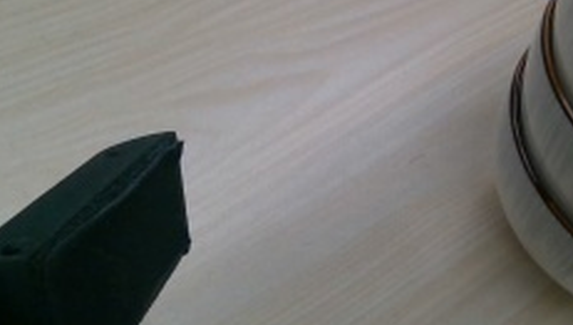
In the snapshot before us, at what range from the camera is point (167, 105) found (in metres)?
0.243

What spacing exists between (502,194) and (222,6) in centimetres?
16.7

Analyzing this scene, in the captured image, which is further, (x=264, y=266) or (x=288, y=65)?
(x=288, y=65)

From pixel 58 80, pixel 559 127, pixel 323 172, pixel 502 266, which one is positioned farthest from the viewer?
pixel 58 80

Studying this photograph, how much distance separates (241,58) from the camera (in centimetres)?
25.6

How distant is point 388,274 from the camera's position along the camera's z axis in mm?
204

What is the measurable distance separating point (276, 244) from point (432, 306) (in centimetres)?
6.3

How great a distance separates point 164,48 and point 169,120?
41 millimetres

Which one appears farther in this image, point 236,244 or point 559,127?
point 236,244

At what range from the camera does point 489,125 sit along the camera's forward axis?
0.236m

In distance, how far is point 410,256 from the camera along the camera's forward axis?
0.207 m

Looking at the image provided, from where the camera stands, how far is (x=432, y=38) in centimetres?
26.2

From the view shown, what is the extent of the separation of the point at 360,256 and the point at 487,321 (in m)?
0.053

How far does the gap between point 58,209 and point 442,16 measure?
0.783 feet

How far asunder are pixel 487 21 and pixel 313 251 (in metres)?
0.155

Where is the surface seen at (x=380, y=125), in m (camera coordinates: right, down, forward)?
(0.042, -0.016, 0.237)

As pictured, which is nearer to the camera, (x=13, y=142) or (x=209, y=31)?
(x=13, y=142)

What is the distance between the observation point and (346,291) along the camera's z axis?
201 mm

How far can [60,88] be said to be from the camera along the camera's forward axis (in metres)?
0.249

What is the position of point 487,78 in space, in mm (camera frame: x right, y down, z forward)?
(98, -41, 249)

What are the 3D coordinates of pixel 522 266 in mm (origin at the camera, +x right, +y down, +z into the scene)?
(93, 42, 203)

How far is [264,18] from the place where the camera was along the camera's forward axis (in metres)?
0.268

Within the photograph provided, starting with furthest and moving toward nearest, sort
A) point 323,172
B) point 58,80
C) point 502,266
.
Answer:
point 58,80 > point 323,172 > point 502,266
